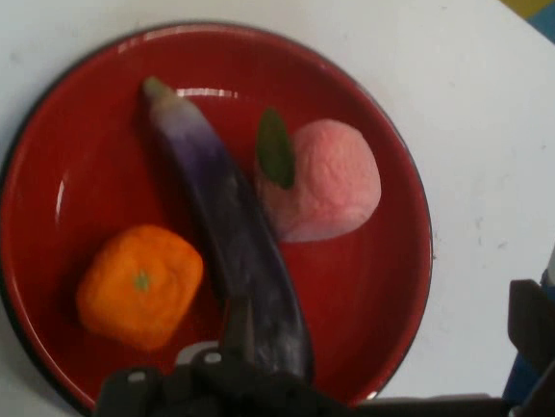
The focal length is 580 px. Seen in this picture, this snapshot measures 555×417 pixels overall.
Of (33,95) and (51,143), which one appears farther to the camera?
(33,95)

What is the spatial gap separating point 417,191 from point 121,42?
196 mm

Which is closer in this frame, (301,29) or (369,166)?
(369,166)

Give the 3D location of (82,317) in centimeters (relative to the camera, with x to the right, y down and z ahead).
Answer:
(-9.5, 5.3, 28.3)

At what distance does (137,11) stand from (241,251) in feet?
0.557

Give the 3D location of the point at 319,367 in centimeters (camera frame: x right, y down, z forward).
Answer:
(2.5, 9.3, 34.0)

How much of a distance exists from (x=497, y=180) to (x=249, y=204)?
0.212 metres

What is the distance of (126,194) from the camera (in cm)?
32.9

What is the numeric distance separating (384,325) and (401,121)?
149mm

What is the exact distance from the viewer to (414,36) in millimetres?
437

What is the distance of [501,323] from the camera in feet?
1.327

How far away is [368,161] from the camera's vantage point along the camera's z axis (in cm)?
32.6

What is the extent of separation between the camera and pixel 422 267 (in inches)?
13.97

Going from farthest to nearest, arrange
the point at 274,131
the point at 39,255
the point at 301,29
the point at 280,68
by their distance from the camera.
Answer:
the point at 301,29 > the point at 280,68 > the point at 274,131 > the point at 39,255

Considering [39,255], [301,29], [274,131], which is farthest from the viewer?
[301,29]

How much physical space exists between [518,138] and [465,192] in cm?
7.2

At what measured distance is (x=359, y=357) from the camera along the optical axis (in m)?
0.340

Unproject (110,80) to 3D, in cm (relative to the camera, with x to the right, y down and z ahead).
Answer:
(-9.1, -7.0, 31.8)

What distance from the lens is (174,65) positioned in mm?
338

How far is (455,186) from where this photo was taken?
417 millimetres

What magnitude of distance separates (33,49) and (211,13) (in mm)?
113

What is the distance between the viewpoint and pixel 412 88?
425 mm
